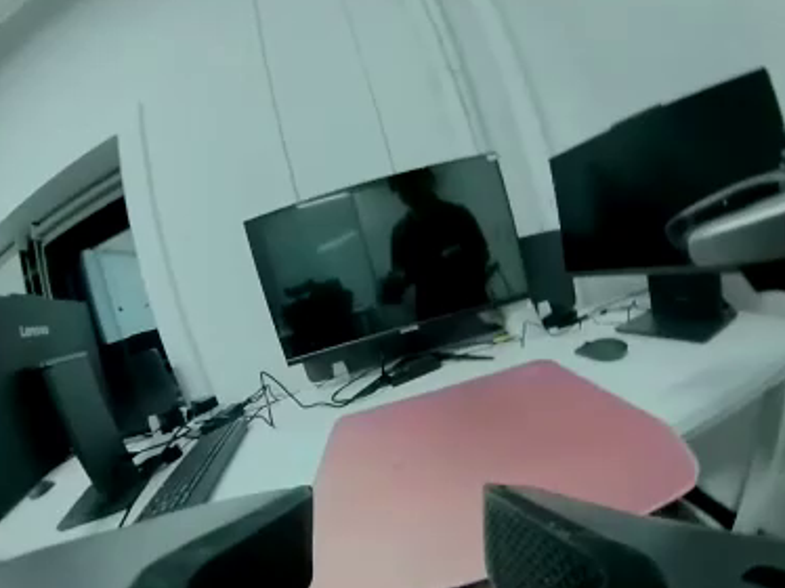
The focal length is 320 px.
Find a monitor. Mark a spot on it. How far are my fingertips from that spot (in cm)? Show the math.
Where the fingertips would meet: at (421, 485), depth: about 11.0 cm
Monitor: at (380, 259), depth: about 70.8 cm
Ahead = object depth - fingertip depth = 70.8 - 11.0 = 59.8 cm
Right of the fingertips: about -5.1 cm
Down from the fingertips: about -23.7 cm
Straight-line distance = sqrt(ahead^2 + right^2 + down^2) = sqrt(59.8^2 + (-5.1)^2 + (-23.7)^2) = 64.5 cm
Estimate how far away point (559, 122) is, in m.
0.843
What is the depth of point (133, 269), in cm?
109.7
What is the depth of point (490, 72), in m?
0.836
